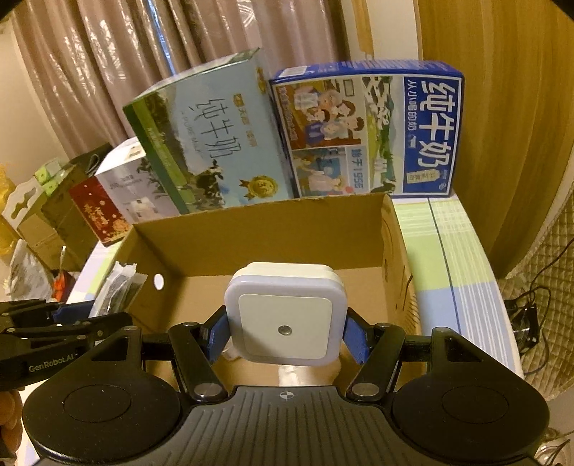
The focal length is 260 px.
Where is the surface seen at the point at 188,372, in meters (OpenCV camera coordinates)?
(-0.027, 0.034, 0.064)

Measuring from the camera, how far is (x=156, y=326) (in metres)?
0.358

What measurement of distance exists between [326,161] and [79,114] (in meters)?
1.731

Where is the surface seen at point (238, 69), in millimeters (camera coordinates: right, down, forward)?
(-59, -221, 275)

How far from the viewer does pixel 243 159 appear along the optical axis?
0.380 metres

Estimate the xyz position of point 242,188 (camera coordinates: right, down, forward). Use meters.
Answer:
(-0.070, -0.097, 0.423)

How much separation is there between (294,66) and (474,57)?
96.4 cm

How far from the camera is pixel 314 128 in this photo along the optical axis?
1.222 feet

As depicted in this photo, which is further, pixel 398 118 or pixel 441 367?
pixel 398 118

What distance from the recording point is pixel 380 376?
2.47 inches

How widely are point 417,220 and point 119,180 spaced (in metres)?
0.519

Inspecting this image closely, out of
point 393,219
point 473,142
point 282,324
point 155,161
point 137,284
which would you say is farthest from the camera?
point 473,142

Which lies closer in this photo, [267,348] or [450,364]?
[450,364]

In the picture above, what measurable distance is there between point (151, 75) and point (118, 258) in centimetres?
122.8

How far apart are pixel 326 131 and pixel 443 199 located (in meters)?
0.242

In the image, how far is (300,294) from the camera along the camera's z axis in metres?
0.115

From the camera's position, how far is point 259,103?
0.313 meters

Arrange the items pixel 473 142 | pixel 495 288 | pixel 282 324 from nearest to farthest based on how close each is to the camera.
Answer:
pixel 282 324, pixel 495 288, pixel 473 142

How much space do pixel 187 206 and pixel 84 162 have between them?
49.77 inches

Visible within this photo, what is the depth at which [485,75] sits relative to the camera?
12.36 inches

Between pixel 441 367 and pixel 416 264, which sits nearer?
pixel 441 367

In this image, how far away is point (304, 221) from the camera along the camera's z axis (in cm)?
30.4

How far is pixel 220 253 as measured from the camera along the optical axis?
1.200ft
